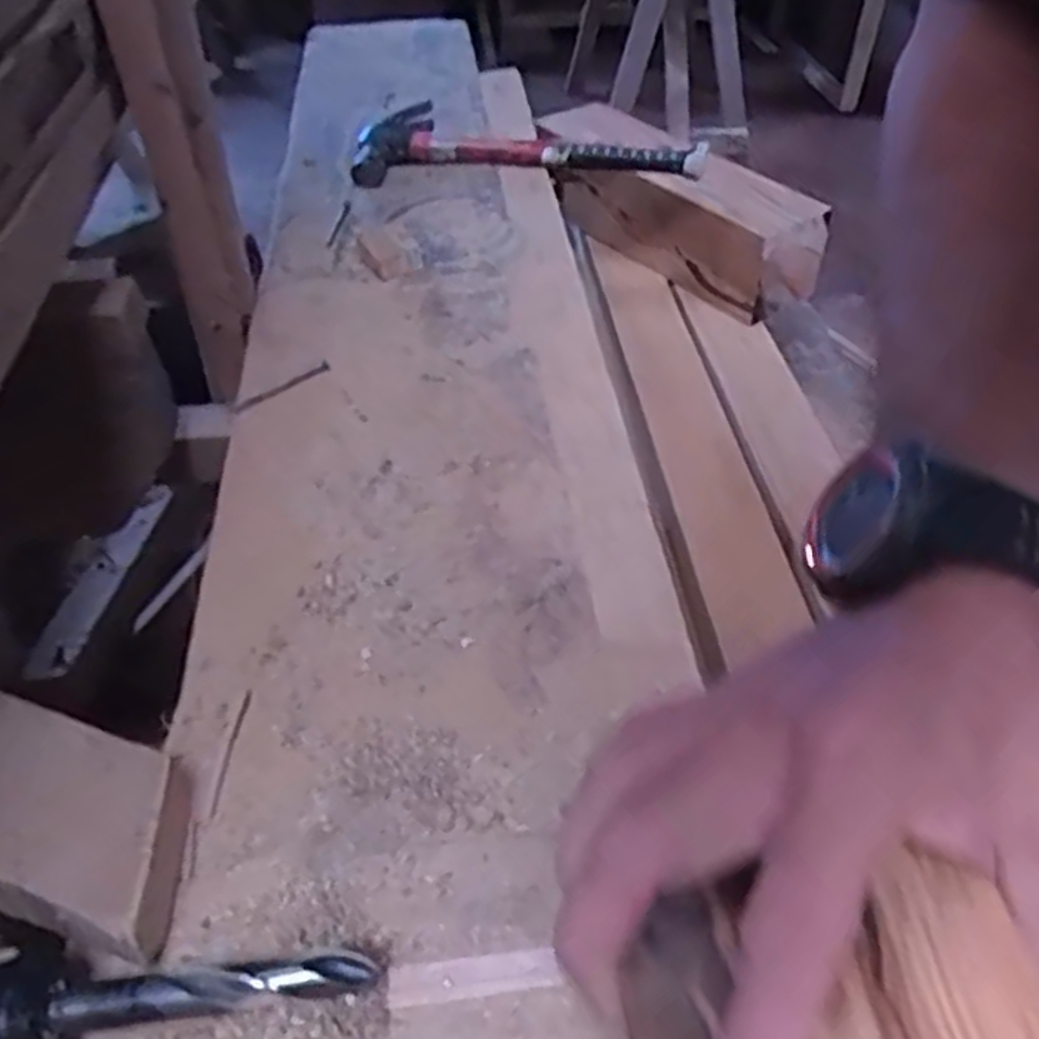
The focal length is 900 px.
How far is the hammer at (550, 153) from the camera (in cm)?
88.5
